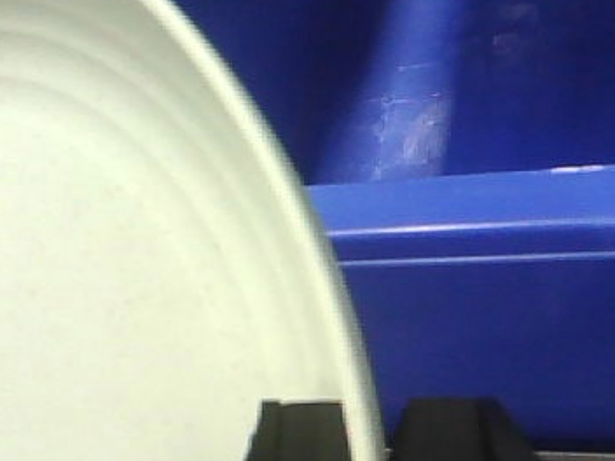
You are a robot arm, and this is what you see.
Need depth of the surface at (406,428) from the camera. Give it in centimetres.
About 10.5 centimetres.
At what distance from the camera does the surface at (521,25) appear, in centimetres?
It's roughly 58.8 centimetres from the lens.
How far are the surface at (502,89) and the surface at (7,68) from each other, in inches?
16.9 inches
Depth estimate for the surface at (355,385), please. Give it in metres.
That's 0.108 metres.
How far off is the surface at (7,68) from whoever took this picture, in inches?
Roughly 6.6 inches from the viewpoint.
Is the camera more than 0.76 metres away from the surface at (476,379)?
nope
